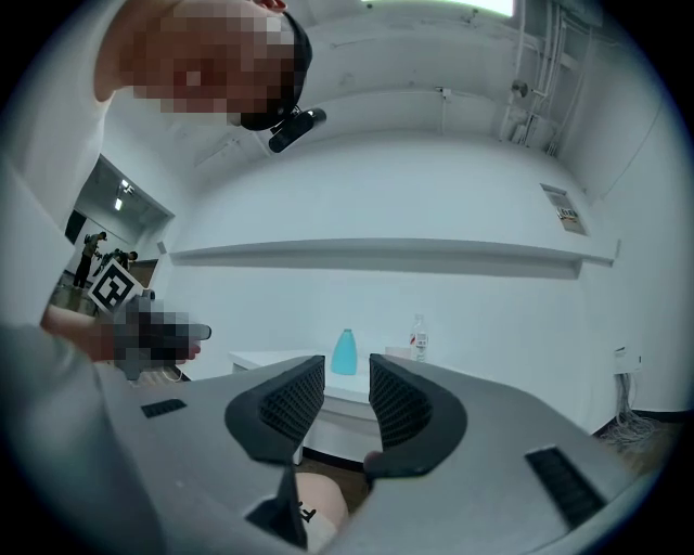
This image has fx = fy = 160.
1. How far from the camera would you say the surface at <377, 263> is? Tell me briefly.
Estimated at 3.7 feet.
2. Estimate the distance that separates the surface at <429, 233> and the surface at <235, 176>. Tell me briefly.
Estimated: 9.6 feet.
3. Given the surface at <206, 322> and the surface at <371, 229>, return the one closer to the camera. Tell me briefly.
Should be the surface at <371, 229>.
4. what's the real distance the surface at <377, 263> to the surface at <236, 253>
Tell me briefly.
4.7 feet or so.
5. Work out how far the surface at <236, 253> is from the camera's viewpoint. Tell me briefly.
It's 5.0 feet away.
6. Tell me the distance between the camera and the surface at <429, 233>. Tell me briefly.
3.1 feet from the camera.
7. Would you say the surface at <389, 145> is behind the surface at <235, 176>, depth-wise, from the camera's view? Answer yes or no.
no
